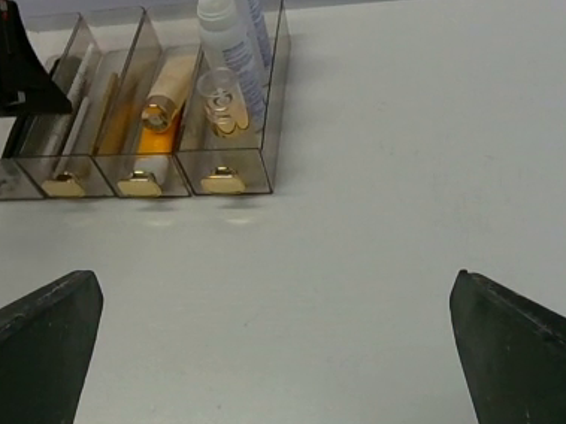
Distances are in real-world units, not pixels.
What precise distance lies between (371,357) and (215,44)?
0.953ft

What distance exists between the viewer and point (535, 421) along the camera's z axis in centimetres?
10.1

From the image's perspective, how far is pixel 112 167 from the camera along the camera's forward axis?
0.540 meters

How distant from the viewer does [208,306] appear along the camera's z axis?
497mm

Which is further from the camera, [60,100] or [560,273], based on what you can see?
[60,100]

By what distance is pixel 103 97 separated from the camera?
659 mm

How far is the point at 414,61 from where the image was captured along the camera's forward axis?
621 mm

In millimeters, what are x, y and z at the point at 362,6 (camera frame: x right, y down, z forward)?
(93, -242, 689)

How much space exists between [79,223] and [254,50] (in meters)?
0.238

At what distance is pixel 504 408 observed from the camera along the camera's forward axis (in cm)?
11.4

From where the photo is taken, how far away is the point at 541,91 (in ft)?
1.869

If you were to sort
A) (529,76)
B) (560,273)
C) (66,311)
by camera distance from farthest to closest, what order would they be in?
(529,76), (560,273), (66,311)

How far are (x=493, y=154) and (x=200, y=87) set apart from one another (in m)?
0.270

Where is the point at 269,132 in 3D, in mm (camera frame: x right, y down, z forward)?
(-13, -76, 559)

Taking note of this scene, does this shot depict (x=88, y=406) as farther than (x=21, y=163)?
No

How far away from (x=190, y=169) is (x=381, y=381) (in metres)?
0.246

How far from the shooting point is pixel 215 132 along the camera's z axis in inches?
20.10
